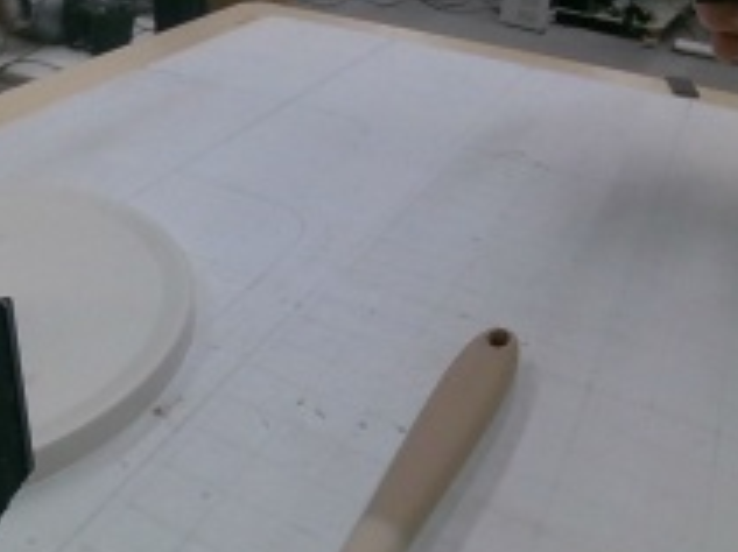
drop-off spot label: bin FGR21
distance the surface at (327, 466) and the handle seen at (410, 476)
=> 0.032 meters
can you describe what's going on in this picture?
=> it's a slightly blurry view across a white work surface with a pale wooden edge. a tan handle with a hole in its end comes in from the bottom, and a round off-white disc sits at the left. there's some blurry clutter beyond the table.
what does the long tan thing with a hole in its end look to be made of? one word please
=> wood
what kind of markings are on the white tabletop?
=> it has faint thin lines, some forming a grid, plus a few small dark smudges.
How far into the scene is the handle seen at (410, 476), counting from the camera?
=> 0.244 meters
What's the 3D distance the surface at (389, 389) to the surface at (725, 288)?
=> 0.193 meters
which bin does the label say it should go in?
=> the label says it should go in bin FGR21.
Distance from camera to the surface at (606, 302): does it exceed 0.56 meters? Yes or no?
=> No
